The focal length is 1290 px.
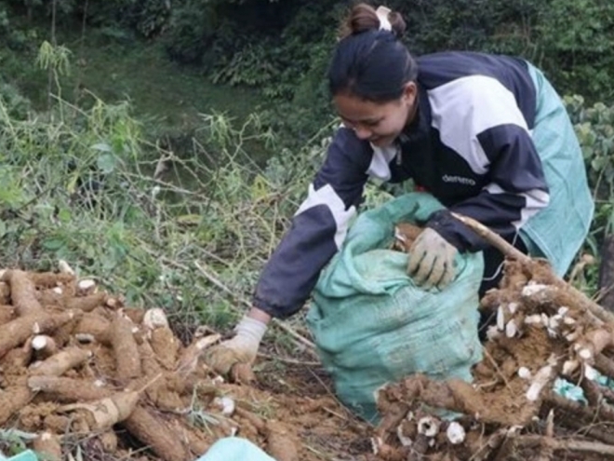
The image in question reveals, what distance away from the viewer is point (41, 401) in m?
2.39

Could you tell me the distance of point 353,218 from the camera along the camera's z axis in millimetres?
3274

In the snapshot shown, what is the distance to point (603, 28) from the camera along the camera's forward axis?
11699 mm

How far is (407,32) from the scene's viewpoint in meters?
11.8

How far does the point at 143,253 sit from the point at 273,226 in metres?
0.74

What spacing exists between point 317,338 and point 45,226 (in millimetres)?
1052

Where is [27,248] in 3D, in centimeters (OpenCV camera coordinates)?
(-78, 5, 361)

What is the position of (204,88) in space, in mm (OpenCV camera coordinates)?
(-1130, -1555, 14173)

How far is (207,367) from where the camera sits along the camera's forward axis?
9.28 ft

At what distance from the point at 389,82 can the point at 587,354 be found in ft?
2.60

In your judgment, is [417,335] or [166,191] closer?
[417,335]

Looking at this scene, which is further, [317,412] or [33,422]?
[317,412]

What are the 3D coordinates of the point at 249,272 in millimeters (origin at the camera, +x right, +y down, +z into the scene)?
(-175, 128, 3936)

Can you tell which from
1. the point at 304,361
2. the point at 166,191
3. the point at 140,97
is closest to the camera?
the point at 304,361

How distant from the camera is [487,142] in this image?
2877 millimetres

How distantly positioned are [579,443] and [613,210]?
2793 mm

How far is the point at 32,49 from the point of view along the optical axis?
44.1 ft

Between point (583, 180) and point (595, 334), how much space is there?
1.06m

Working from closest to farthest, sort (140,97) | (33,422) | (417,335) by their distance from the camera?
1. (33,422)
2. (417,335)
3. (140,97)

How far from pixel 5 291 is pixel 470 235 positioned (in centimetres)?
103

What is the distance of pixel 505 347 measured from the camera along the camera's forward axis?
2.50 metres

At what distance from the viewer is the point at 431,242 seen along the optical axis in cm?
288

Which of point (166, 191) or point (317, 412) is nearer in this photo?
point (317, 412)
